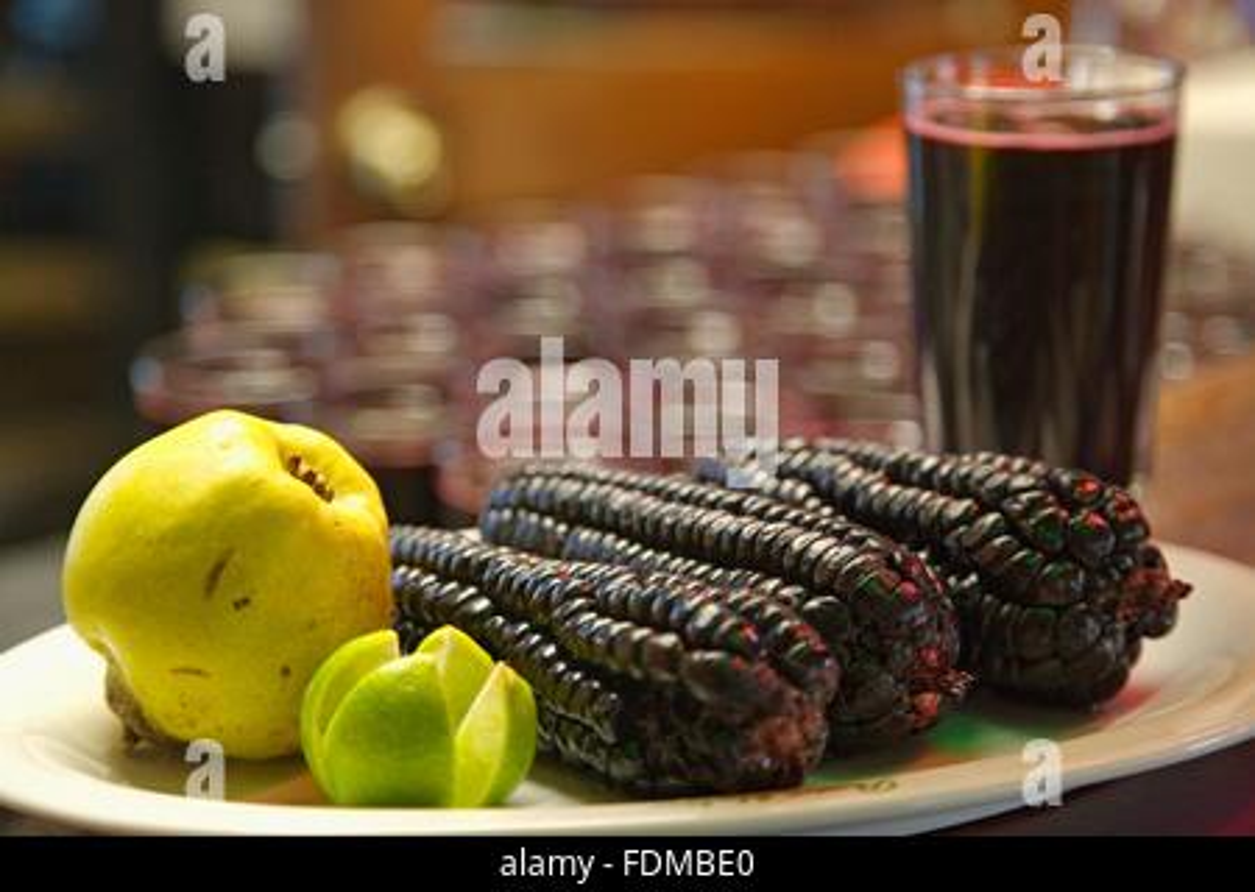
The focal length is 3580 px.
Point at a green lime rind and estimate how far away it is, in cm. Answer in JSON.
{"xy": [416, 723], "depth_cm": 75.2}
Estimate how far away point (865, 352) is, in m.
1.162
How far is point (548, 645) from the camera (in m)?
0.777
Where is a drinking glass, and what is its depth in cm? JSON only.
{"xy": [1041, 252], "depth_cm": 95.5}
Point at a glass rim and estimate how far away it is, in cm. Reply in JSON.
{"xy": [1038, 93], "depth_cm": 95.1}
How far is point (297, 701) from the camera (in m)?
0.790
